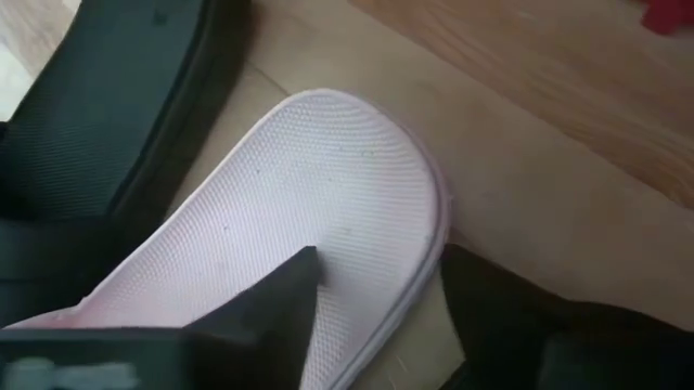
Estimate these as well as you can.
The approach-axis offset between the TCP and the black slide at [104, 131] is 38 mm.
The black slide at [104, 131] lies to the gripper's left.
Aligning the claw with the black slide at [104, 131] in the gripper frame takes 103 mm to the left and 32 mm up.
